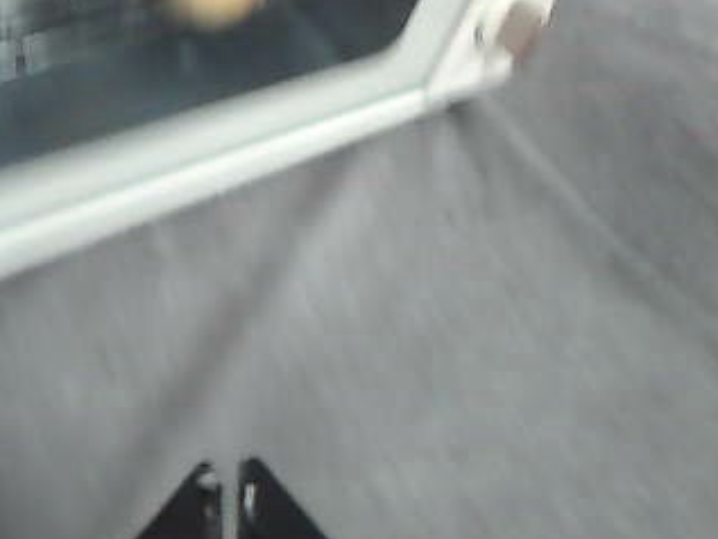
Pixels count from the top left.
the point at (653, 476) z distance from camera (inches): 18.0
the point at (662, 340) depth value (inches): 20.0
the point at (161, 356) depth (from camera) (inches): 16.3
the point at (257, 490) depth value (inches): 4.3
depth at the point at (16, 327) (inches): 15.7
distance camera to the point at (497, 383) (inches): 18.1
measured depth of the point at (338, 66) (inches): 17.6
